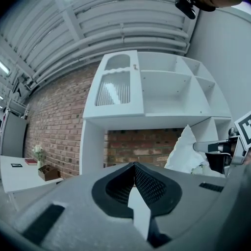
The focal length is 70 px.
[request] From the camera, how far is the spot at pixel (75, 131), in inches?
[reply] around 27.3 inches
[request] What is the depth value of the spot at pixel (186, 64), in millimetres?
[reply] around 386 millimetres
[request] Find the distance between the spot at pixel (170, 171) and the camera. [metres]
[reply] around 0.069 metres
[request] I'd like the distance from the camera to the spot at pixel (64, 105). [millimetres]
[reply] around 834 millimetres
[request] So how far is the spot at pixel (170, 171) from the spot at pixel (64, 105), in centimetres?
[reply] around 119.8 centimetres
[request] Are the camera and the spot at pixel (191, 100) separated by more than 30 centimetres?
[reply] yes
